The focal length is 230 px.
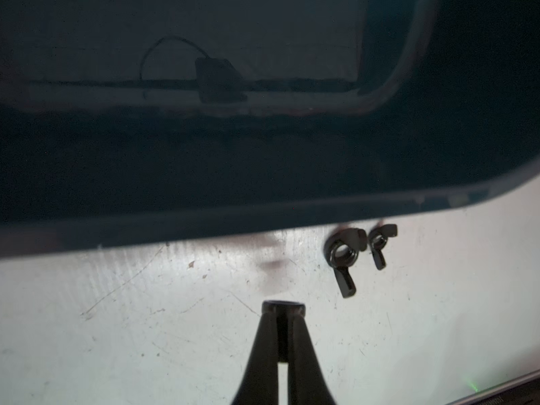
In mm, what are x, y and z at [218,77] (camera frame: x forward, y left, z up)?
(88, 19, 45)

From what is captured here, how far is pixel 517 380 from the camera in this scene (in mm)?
246

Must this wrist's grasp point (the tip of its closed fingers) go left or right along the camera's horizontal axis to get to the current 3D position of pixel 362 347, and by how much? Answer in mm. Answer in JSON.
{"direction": "right", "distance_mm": 65}

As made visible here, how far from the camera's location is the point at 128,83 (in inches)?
3.31

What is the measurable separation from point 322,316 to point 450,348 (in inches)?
5.72

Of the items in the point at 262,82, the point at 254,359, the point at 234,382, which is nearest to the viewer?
the point at 254,359

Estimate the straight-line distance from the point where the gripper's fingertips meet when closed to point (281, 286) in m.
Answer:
0.038

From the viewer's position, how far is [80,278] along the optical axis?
11.1 centimetres

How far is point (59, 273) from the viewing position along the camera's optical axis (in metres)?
0.108

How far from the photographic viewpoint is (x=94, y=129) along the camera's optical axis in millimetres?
86

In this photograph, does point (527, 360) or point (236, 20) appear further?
point (527, 360)

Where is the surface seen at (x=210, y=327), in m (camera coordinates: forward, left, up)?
(0.135, 0.034, -0.068)

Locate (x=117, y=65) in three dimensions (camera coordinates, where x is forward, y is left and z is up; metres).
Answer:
(0.082, 0.053, 0.045)

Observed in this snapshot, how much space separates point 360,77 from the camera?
0.096 meters

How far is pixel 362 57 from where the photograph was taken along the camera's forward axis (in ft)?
0.307

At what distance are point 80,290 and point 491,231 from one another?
24.9 centimetres

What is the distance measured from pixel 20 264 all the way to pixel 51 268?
0.035 ft

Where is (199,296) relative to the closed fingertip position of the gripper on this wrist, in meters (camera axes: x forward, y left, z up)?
(0.030, 0.044, 0.001)

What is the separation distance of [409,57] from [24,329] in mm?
213

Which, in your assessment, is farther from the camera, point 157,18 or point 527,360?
point 527,360

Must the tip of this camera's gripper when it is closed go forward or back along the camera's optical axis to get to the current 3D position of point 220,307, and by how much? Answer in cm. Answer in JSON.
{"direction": "forward", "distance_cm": 3.6}

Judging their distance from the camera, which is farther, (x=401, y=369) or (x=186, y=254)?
(x=401, y=369)

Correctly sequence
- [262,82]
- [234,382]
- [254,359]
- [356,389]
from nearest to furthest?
[254,359]
[262,82]
[234,382]
[356,389]

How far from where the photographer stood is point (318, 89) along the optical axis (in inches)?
3.74

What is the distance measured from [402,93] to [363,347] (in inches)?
6.58

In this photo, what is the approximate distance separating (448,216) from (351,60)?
11.2 centimetres

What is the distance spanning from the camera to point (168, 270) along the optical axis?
11.7cm
